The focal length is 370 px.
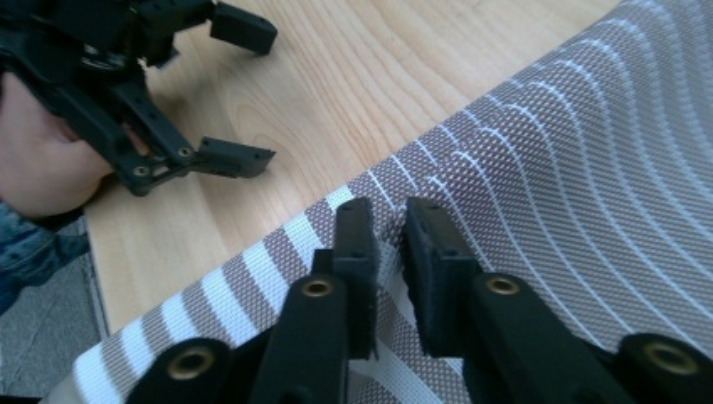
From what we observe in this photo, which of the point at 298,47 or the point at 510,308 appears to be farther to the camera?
the point at 298,47

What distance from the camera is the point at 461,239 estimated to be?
84 millimetres

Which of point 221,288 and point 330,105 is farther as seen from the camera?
point 330,105

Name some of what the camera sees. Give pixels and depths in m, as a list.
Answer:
- striped cloth (538, 184): 0.154 m

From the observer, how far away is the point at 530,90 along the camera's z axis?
0.153 m

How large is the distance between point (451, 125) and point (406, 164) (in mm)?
27

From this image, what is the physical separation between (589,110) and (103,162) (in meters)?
0.248

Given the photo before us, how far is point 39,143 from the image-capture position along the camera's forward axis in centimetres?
19.9

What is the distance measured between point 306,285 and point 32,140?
0.214m

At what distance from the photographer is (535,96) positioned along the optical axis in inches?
5.95

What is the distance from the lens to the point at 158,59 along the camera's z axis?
235mm

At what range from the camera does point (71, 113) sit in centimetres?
17.1

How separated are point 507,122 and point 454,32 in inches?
4.07

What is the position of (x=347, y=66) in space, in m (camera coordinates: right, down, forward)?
(-0.005, -0.088, 0.234)

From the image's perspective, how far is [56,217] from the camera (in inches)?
9.48

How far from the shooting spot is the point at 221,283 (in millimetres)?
163

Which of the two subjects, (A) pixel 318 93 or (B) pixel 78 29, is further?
(A) pixel 318 93

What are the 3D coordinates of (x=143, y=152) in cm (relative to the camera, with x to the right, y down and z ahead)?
(-11.1, -2.7, 19.1)
